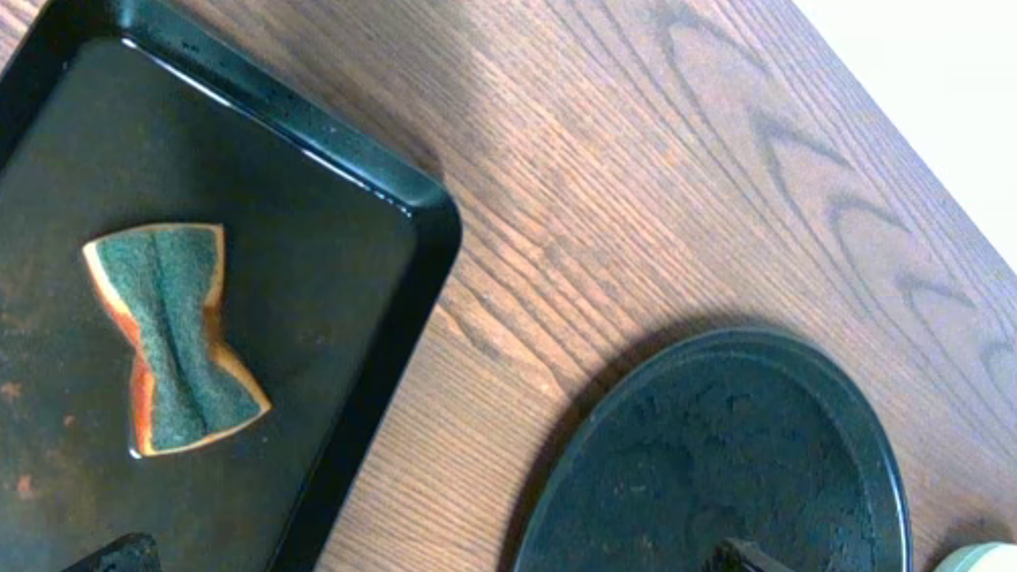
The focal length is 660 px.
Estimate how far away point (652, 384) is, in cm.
40.4
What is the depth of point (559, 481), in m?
0.38
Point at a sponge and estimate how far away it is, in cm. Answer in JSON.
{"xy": [155, 264], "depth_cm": 25.9}
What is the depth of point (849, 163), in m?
0.50
